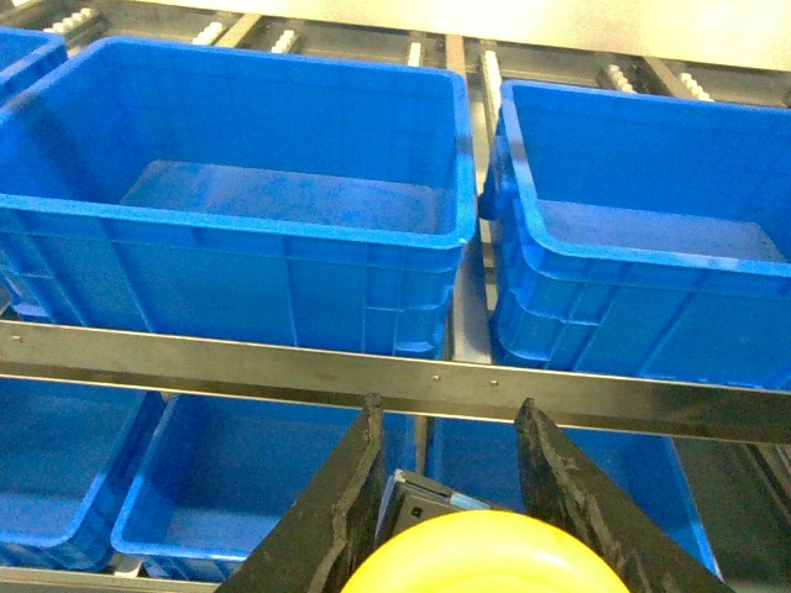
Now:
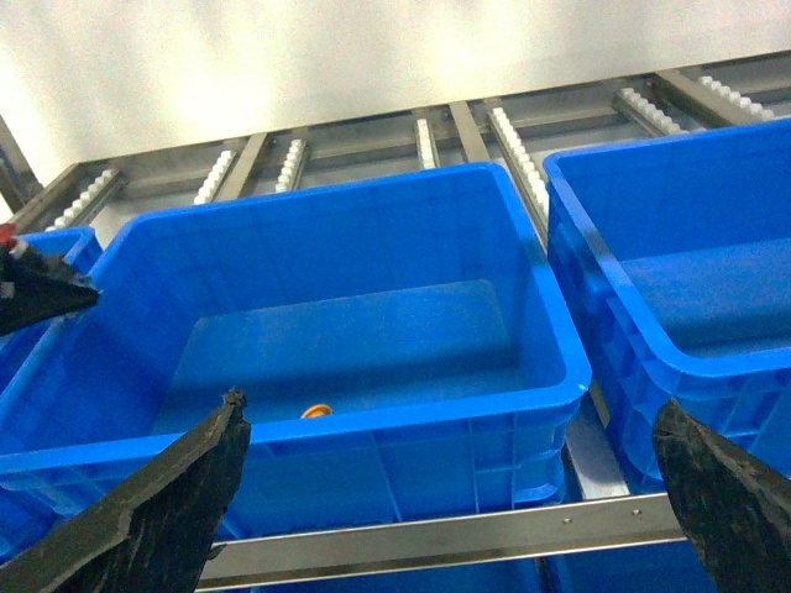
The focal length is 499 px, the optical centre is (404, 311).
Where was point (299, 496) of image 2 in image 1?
[211, 298]
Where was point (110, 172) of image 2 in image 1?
[90, 11]
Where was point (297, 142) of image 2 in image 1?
[289, 33]
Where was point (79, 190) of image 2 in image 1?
[53, 20]
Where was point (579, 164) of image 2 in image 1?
[532, 95]
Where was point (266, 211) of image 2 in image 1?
[239, 65]
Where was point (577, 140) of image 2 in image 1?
hidden
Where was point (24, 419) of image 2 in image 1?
out of view
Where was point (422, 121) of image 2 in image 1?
[416, 45]
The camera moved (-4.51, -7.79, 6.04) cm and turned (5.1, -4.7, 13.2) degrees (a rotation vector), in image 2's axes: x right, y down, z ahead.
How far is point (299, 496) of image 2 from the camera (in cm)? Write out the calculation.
Match in image 1: (211, 298)
Lens distortion: small
Without the rotation = (211, 298) rotated by (-5.1, 4.7, -13.2) degrees = (263, 381)
Shift in y = 381 - 496 = -115 px
Pixels from centre = 381 - 311 = 70 px
Depth = (focal length × move down - pixels from centre × move ahead) / shift = (499 × (-7.79) - 70 × 6.04) / (-115) = (-3887.21 - 422.8) / (-115) = -4310.01 / (-115) = 37.5 cm
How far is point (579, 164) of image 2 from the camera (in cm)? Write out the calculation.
Match in image 1: (532, 95)
Lens distortion: small
Without the rotation = (532, 95) rotated by (-5.1, 4.7, -13.2) degrees = (523, 114)
Shift in x = 523 - 579 = -56 px
Pixels from centre = 523 - 404 = 119 px
Depth = (focal length × move right - pixels from centre × move ahead) / shift = (499 × (-4.51) - 119 × 6.04) / (-56) = (-2250.49 - 718.76) / (-56) = -2969.25 / (-56) = 53.0 cm
